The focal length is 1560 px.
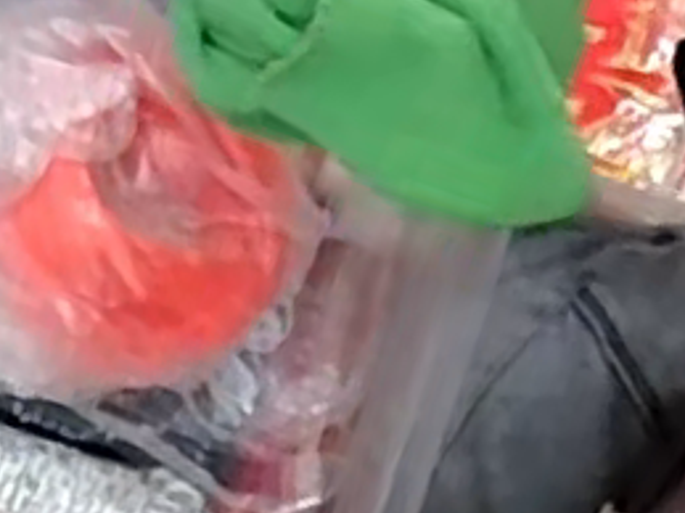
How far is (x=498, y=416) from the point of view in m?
0.590

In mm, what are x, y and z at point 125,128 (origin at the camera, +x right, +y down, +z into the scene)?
(-65, -39, 468)

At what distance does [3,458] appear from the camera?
514mm

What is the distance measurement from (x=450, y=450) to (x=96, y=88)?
8.50 inches

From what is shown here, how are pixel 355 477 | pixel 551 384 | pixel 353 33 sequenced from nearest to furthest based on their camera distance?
pixel 353 33, pixel 355 477, pixel 551 384

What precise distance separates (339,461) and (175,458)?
56 millimetres

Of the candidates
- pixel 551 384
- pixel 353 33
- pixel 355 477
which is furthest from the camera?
pixel 551 384

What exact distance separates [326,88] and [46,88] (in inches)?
4.47

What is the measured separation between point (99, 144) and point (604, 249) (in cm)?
23.6

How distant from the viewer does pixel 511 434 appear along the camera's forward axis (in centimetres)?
58.9

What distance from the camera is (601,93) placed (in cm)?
103.1

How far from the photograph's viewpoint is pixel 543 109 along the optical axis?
1.270ft

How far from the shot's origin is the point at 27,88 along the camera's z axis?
0.453 m

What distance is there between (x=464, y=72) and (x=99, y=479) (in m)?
0.214

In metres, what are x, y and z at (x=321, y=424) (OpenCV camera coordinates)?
(-0.007, 0.057, 0.530)

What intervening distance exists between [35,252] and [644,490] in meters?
0.236

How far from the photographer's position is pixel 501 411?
23.21 inches

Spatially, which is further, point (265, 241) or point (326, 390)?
point (326, 390)

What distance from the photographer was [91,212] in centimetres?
46.0

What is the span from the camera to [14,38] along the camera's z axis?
0.462 metres

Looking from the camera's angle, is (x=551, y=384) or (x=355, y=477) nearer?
(x=355, y=477)

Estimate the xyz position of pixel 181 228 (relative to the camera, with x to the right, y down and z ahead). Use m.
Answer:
(-0.051, -0.009, 0.494)

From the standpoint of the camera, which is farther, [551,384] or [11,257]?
[551,384]
